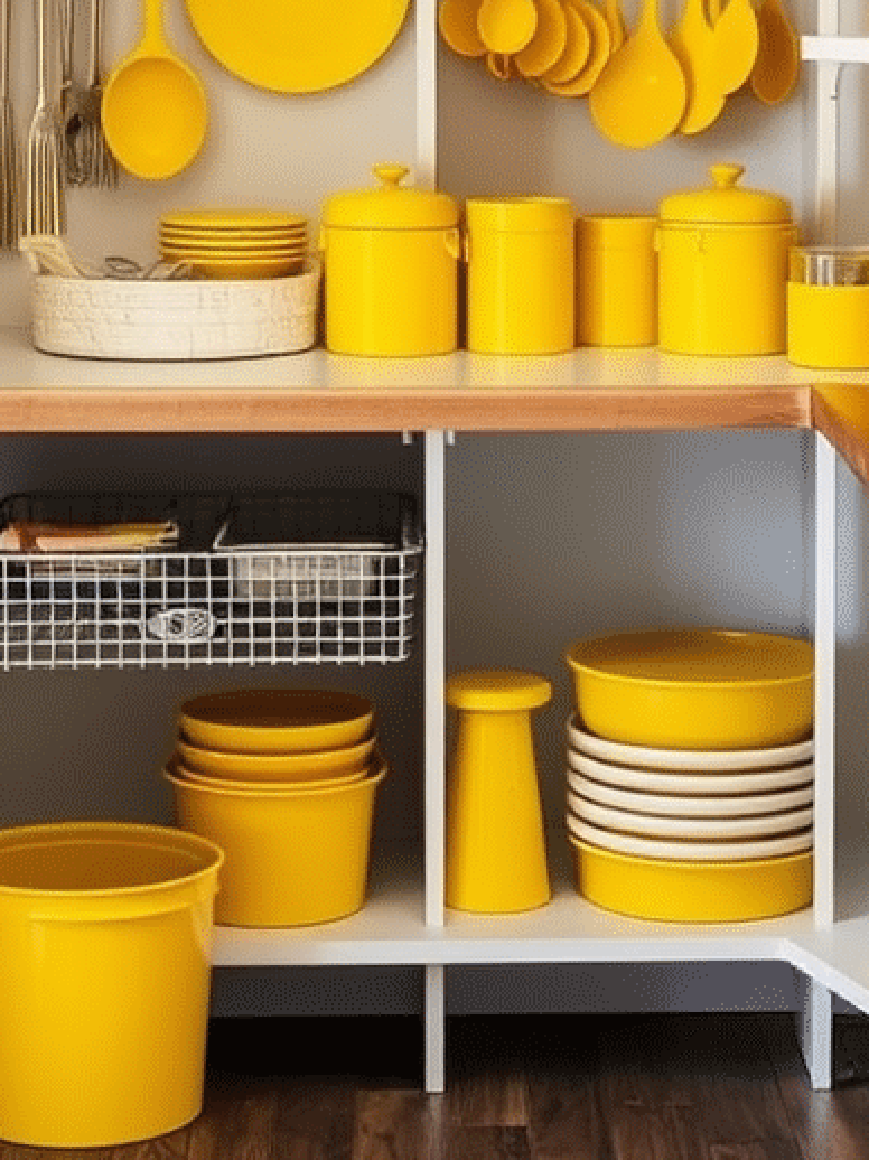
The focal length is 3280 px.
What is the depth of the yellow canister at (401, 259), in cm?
390.2
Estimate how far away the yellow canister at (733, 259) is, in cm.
393.4
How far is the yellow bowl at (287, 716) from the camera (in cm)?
399.8
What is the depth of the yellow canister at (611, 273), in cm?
402.0
